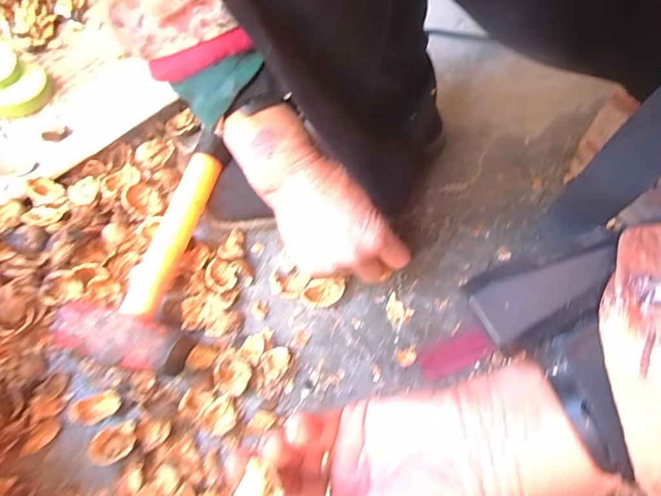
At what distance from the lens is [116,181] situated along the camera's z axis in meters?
0.41

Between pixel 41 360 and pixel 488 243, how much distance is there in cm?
37.8

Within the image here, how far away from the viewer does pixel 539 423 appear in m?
0.17

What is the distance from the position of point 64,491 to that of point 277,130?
29.3cm

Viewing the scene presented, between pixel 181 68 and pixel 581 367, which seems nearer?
pixel 581 367

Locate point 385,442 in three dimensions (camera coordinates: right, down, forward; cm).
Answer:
(2.6, 9.0, 20.4)

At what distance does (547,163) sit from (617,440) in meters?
0.32

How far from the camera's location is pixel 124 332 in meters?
0.33

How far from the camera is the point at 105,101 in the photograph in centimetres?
45.6

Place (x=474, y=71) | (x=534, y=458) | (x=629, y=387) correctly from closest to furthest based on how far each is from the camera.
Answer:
1. (x=629, y=387)
2. (x=534, y=458)
3. (x=474, y=71)

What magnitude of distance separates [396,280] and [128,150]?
28.1cm

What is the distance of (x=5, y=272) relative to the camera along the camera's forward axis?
37.7 centimetres

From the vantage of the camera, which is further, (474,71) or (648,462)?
(474,71)

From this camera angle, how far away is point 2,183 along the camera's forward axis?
1.333 feet

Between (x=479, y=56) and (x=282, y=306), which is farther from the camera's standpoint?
(x=479, y=56)

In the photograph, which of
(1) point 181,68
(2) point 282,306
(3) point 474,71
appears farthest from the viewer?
(3) point 474,71

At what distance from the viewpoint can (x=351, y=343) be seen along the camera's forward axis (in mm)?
350

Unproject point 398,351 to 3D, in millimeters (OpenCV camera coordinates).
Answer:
(54, 80, 343)

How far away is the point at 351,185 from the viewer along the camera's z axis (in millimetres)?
310

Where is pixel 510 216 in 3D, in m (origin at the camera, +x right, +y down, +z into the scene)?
(0.160, -0.028, 0.386)

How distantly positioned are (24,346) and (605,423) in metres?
0.41

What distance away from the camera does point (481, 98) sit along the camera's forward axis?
44.5 centimetres

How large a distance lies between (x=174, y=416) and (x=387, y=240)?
0.665 feet
